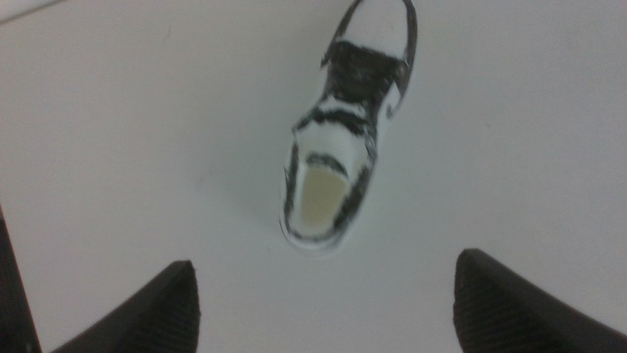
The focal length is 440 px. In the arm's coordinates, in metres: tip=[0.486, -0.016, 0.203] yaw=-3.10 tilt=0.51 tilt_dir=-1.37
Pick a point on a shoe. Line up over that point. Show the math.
Shoe: at (338, 131)
Spot straight below the gripper: (350, 253)
Offset right in the picture: about 0.000 m
Offset up in the picture: about 0.065 m
Picture right, in the arm's axes = (cos(yaw), sin(yaw)) = (cos(-3.10), sin(-3.10)) = (-0.999, -0.042)
Picture up, in the arm's axes = (-sin(yaw), cos(yaw)) = (0.042, -0.999)
Move = offset right * picture right + offset up * picture up = 0.000 * (-0.999, -0.042) + 0.065 * (0.042, -0.999) = (0.003, -0.065) m
Goal = tip + move = (0.486, -0.016) + (0.003, -0.065) = (0.489, -0.081) m
Distance to move = sqrt(0.003^2 + (-0.065)^2) = 0.065 m
Lined up already (within 0.02 m)? 0.065 >= 0.02, so no
